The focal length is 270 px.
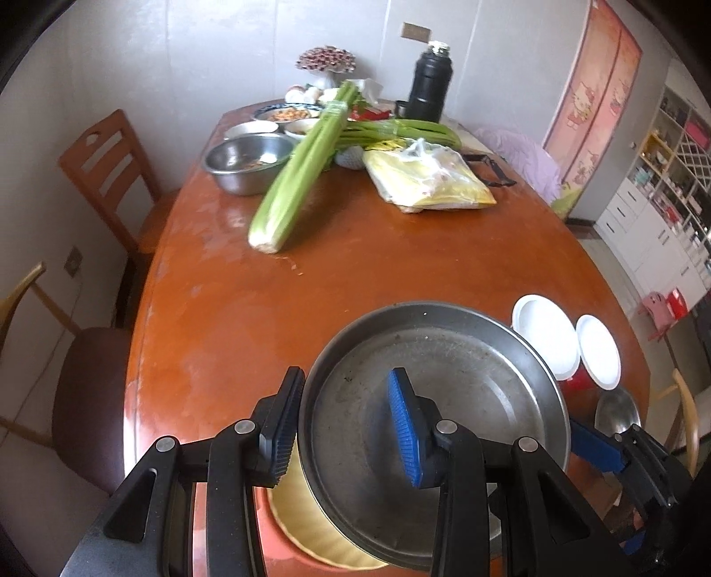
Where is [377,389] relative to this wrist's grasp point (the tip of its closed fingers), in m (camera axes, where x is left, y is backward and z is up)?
(-0.014, -0.002, -0.008)

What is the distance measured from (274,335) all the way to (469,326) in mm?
200

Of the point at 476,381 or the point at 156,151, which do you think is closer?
the point at 476,381

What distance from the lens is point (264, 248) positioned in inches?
12.76

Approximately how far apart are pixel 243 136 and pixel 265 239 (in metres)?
0.284

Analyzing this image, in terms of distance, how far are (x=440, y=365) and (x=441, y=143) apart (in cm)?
58.7

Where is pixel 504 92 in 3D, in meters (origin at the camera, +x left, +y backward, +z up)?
(-0.767, -0.894, 1.050)

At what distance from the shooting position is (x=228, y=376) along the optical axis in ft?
0.807

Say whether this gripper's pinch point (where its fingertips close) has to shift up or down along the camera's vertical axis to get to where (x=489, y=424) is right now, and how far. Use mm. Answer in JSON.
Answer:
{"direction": "down", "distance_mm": 31}

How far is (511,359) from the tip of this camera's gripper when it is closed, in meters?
0.093

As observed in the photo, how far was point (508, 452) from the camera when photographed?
65 millimetres

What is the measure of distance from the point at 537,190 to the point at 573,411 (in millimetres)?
1305

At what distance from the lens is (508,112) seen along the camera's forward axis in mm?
991

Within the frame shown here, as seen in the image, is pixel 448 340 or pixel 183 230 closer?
pixel 448 340

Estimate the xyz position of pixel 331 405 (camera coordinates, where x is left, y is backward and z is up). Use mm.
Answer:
(9, -124, -48)

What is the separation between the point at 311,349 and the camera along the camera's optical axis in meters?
0.272

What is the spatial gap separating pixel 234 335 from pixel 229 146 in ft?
1.196

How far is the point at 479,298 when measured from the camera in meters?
0.333

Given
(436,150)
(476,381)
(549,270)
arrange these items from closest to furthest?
(476,381), (549,270), (436,150)

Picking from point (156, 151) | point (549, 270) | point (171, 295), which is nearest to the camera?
point (171, 295)

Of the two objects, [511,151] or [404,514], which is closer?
[404,514]

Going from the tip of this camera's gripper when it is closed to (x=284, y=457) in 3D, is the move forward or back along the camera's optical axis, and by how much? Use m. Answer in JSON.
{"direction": "back", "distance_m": 0.055}

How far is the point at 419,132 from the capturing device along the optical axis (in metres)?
0.495

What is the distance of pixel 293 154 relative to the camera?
0.351 metres

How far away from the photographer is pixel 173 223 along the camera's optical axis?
1.195 ft

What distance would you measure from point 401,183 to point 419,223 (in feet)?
0.226

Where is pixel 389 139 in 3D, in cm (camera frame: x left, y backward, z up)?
(-7.6, -46.6, 32.3)
